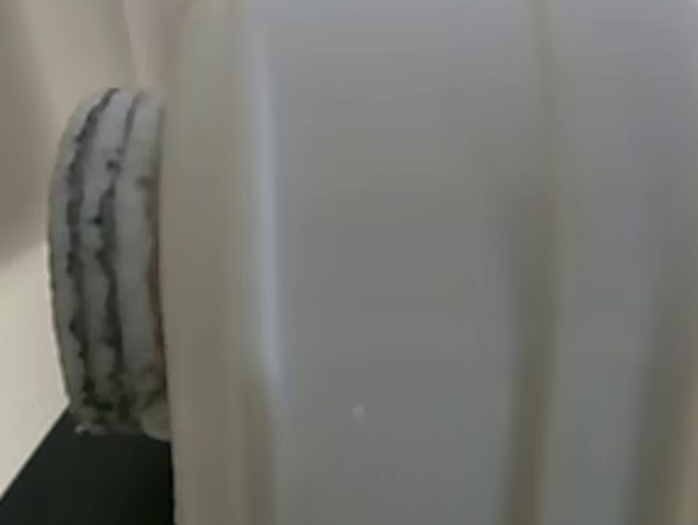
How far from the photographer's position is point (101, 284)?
59mm

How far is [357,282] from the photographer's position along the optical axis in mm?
56

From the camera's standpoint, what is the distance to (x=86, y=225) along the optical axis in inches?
2.34

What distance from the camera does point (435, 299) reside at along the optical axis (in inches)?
2.24

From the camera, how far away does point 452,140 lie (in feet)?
0.19

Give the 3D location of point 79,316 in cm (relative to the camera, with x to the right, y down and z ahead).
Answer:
(-1.7, 0.3, 6.0)

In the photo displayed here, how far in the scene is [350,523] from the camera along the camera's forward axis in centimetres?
5.8

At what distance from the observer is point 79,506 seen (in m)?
0.07

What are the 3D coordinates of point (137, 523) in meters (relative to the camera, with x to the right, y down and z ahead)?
(-0.014, 0.018, 0.064)

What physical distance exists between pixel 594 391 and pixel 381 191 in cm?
1.8

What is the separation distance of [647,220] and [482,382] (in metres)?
0.01

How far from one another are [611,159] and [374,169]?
1.4 cm

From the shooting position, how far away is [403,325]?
0.186 feet

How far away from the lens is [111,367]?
0.197 ft

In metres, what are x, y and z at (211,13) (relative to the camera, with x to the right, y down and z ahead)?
(-0.009, -0.016, 0.061)

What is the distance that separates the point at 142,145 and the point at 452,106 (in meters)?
0.02

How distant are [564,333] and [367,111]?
0.02 m
